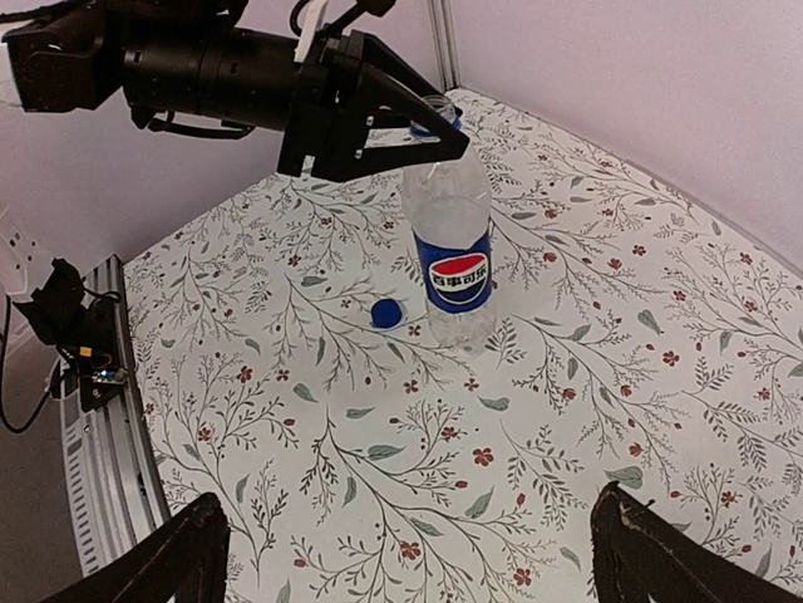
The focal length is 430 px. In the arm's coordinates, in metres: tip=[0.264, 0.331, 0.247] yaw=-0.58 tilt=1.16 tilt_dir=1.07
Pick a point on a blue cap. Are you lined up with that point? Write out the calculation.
Blue cap: at (385, 313)
Where the gripper would land, going straight down: (466, 575)
Error right in the picture ≈ -0.061 m
Error up in the picture ≈ 0.252 m
Picture right, in the arm's axes = (cos(yaw), sin(yaw)) = (cos(-0.58), sin(-0.58)) = (0.836, -0.548)
Picture up, in the arm's axes = (-sin(yaw), cos(yaw)) = (0.548, 0.836)
Move = error right × picture right + error up × picture up = -0.061 × (0.836, -0.548) + 0.252 × (0.548, 0.836) = (0.087, 0.244) m
Goal = tip + move = (0.264, 0.331) + (0.087, 0.244) = (0.351, 0.575) m
Length of the move = √(0.087² + 0.244²) = 0.259 m
Lined up (within 0.02 m)? 0.259 ≥ 0.02, so no
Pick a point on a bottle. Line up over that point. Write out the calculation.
Bottle: at (447, 194)
Where the gripper would land, going straight down: (466, 575)
Error right in the picture ≈ 0.017 m, ignoring height (the point only appears left of the landing spot because of the viewpoint)
Error up in the picture ≈ 0.202 m
Picture right, in the arm's axes = (cos(yaw), sin(yaw)) = (cos(-0.58), sin(-0.58)) = (0.836, -0.548)
Picture up, in the arm's axes = (-sin(yaw), cos(yaw)) = (0.548, 0.836)
Move = error right × picture right + error up × picture up = 0.017 × (0.836, -0.548) + 0.202 × (0.548, 0.836) = (0.125, 0.160) m
Goal = tip + move = (0.264, 0.331) + (0.125, 0.160) = (0.389, 0.491) m
Length of the move = √(0.125² + 0.160²) = 0.203 m
Lined up before moving (within 0.02 m)? 0.203 ≥ 0.02, so no
